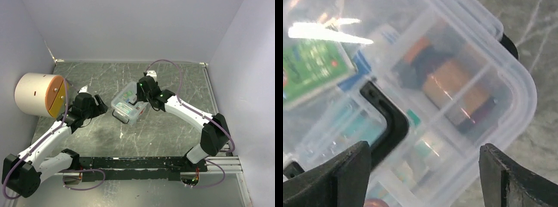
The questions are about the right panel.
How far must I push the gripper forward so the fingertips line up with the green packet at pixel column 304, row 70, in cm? 5.6
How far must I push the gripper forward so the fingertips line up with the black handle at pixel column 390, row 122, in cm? 2.2
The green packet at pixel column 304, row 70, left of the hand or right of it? left
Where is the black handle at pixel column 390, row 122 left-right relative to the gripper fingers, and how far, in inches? 0.9 left
